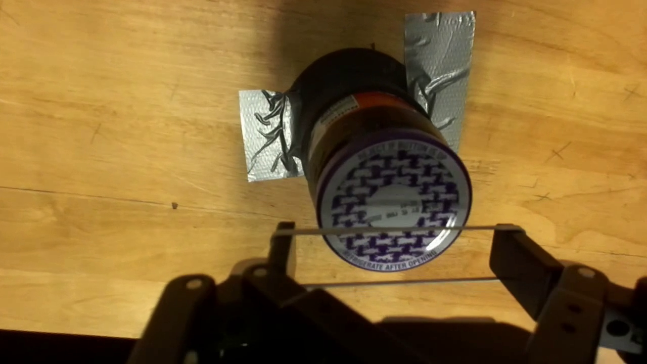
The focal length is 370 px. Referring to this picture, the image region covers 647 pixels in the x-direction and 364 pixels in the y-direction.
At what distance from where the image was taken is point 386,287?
1.159ft

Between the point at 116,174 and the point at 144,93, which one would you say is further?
the point at 116,174

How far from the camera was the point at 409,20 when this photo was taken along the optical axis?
0.251m

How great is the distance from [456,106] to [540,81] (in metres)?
0.063

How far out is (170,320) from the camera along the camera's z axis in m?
0.093

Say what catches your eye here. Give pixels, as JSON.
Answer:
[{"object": "thin tan rubber band", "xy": [306, 232]}]

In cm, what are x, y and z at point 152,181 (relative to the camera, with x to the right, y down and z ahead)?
(-13.5, -0.2, 29.1)

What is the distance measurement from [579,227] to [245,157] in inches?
11.73

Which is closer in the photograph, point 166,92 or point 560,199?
point 166,92

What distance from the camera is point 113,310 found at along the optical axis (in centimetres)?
34.4

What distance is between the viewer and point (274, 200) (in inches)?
11.96

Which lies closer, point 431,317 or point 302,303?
point 302,303

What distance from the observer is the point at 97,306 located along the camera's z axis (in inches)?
13.42

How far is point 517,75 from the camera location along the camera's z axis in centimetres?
27.0

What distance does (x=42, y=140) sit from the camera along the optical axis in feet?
0.894

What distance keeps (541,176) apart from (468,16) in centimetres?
14.6

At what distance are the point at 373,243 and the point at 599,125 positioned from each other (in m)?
0.241

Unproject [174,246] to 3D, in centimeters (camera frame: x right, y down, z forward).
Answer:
(-12.9, 5.4, 31.8)
